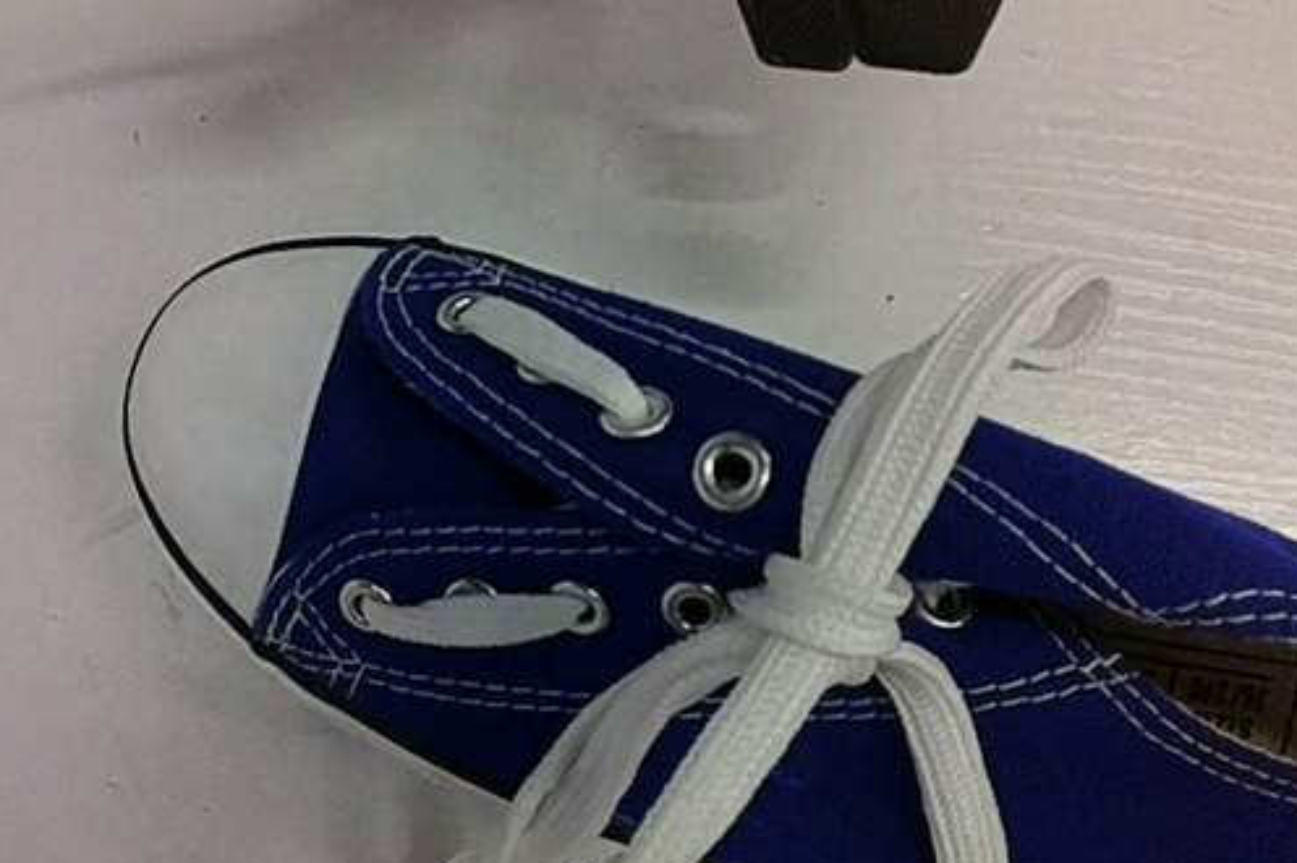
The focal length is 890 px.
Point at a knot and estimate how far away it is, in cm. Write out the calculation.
Pixel: (809, 605)
Edges: (767, 561), (895, 647)
Apparent size = √((895 − 767)² + (647 − 561)²) = 154 px
Actual size ≈ 1.7 cm
Distance from the camera = focal length × actual size / apparent size = 890 × 1.7 / 154 = 9.8 cm
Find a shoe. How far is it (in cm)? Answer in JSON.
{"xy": [743, 605], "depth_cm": 10.0}
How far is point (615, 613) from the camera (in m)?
0.126
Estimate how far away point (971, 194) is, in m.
0.165
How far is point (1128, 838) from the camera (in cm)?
10.4
